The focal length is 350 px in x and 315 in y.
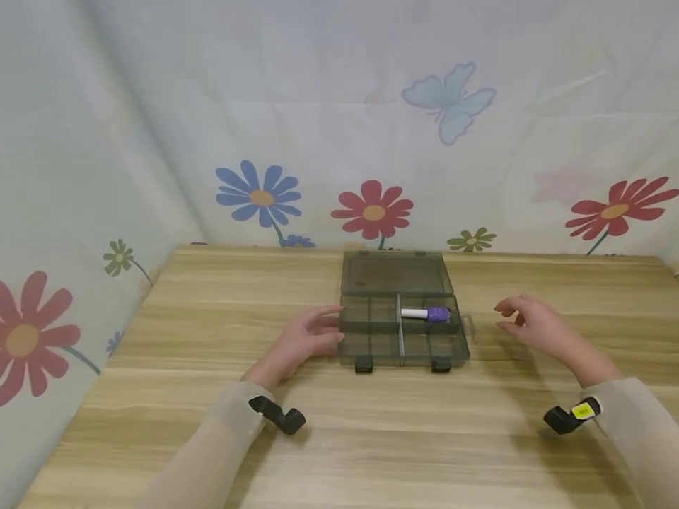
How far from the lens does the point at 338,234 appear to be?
27.57 inches

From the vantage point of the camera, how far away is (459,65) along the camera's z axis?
43.8 cm

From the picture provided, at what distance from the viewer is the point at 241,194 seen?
2.098 ft

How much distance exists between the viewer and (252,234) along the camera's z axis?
0.727m

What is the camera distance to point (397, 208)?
0.635 meters

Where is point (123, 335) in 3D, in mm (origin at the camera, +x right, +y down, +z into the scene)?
(-364, 152, 598)

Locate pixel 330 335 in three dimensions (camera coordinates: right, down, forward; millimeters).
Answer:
(-13, 134, 518)

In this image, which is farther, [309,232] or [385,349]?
[309,232]

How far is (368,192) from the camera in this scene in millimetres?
618

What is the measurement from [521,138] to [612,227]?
31.1cm

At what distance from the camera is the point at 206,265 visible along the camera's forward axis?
2.353 ft

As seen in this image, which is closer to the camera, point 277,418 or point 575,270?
point 277,418

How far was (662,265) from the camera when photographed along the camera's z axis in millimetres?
674

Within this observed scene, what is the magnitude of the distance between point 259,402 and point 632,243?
753 millimetres

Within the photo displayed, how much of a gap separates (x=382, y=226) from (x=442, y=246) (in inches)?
5.53

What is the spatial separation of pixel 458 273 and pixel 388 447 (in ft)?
1.147

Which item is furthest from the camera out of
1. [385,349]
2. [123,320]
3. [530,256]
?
[530,256]

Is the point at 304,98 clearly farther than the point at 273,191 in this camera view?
No

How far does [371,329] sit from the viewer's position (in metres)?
0.589

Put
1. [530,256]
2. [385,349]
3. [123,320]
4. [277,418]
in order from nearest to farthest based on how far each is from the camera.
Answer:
1. [277,418]
2. [385,349]
3. [123,320]
4. [530,256]

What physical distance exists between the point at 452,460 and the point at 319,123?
0.541m

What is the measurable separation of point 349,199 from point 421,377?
0.350m

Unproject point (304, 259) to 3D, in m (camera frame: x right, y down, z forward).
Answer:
(-0.072, 0.012, 0.729)
